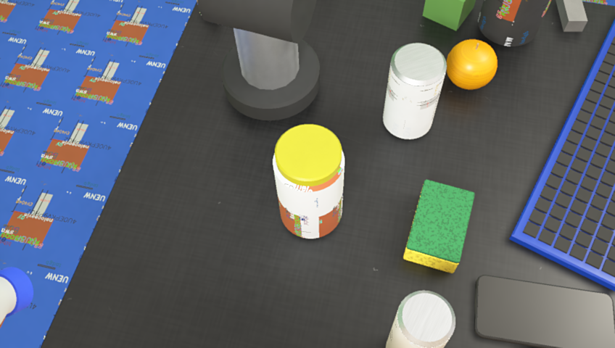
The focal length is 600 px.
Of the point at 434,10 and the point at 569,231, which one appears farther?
the point at 434,10

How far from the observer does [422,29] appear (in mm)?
900

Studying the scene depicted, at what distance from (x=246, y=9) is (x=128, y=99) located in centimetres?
127.0

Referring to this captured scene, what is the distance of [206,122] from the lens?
82.5 centimetres

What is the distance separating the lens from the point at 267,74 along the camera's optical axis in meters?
0.779

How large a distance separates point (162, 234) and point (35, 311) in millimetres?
965

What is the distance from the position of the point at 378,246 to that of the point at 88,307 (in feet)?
1.148

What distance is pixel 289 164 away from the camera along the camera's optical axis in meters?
0.619

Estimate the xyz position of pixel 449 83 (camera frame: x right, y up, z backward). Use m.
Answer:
(0.201, 0.129, -0.848)

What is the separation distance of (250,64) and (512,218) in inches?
15.05

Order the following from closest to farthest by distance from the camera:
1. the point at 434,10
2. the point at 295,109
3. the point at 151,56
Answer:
the point at 295,109
the point at 434,10
the point at 151,56

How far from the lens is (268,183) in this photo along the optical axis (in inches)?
30.50

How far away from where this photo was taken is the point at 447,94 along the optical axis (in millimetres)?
838

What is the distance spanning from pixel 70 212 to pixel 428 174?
1.199m

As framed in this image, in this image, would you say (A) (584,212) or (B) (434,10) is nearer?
(A) (584,212)

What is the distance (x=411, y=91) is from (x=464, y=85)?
0.138 m

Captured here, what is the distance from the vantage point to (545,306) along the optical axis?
676 mm

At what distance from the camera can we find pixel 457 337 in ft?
2.196

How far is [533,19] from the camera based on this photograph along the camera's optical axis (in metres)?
0.827

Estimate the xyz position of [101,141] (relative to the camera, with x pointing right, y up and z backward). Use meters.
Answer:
(-0.607, 0.097, -1.768)

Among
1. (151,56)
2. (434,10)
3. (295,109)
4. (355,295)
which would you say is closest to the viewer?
(355,295)

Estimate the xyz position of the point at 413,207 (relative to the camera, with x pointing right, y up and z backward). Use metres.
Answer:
(0.132, -0.042, -0.751)
